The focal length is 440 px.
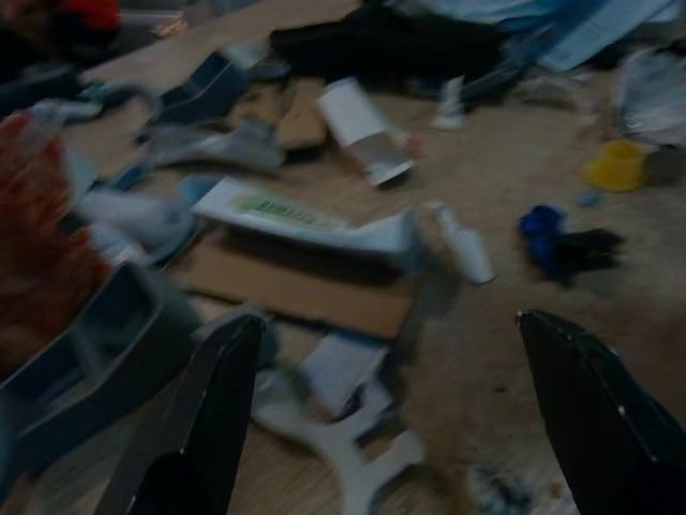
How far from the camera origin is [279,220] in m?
0.231

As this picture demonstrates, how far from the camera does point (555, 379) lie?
91 millimetres

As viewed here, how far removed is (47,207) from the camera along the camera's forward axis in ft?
0.712

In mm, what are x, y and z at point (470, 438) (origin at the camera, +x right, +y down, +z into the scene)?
(48, 71, 173)

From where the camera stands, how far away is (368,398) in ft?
0.595

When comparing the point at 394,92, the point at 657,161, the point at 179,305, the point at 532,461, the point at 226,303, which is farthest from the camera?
the point at 394,92

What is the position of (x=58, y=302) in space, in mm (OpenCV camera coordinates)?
(-142, 21, 215)

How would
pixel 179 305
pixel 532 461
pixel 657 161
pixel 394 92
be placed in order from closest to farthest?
pixel 532 461, pixel 179 305, pixel 657 161, pixel 394 92

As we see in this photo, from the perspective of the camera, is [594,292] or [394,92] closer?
[594,292]

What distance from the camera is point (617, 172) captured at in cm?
25.7

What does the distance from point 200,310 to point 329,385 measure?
8.5 centimetres

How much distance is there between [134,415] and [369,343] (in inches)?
4.41

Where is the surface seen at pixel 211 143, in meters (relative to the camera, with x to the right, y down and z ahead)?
(-0.097, -0.083, 0.315)

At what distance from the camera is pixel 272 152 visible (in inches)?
11.97

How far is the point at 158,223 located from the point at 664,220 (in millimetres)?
287

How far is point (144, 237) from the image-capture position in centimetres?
25.9

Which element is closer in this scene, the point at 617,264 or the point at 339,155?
the point at 617,264

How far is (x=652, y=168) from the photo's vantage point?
27.1 cm

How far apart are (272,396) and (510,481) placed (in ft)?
0.319

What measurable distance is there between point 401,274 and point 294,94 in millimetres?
230

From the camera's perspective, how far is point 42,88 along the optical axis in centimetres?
43.5

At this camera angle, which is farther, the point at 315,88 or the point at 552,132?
the point at 315,88

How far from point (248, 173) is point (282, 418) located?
196mm
